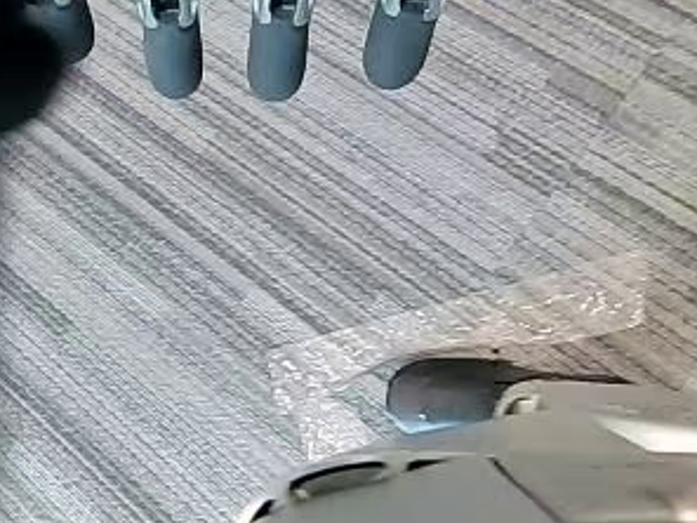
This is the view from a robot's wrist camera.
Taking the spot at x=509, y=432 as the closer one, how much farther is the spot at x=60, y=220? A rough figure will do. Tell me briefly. The spot at x=60, y=220 is 15 inches farther back.
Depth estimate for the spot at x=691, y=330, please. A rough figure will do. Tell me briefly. Around 23 inches.
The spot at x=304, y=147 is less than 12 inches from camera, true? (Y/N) N.
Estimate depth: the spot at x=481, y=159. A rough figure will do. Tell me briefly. The spot at x=481, y=159 sits about 24 inches away.
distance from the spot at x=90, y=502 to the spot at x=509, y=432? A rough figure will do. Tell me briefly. Roughly 19 inches.
